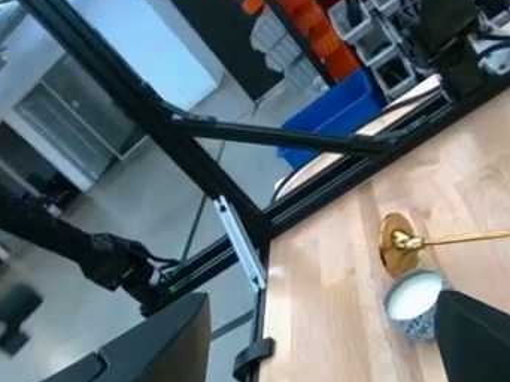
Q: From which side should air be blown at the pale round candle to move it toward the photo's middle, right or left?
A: right
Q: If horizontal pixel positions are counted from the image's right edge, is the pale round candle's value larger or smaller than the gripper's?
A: smaller
